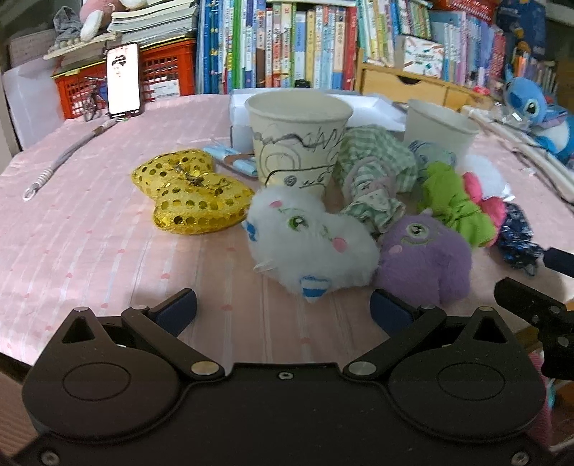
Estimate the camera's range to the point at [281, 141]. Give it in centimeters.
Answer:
About 16.7 centimeters.
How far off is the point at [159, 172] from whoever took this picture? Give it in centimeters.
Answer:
About 20.2 centimeters.
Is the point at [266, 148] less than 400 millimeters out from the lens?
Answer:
Yes.
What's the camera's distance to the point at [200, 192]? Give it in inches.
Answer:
About 7.2 inches.
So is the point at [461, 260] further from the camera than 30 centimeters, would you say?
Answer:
No.
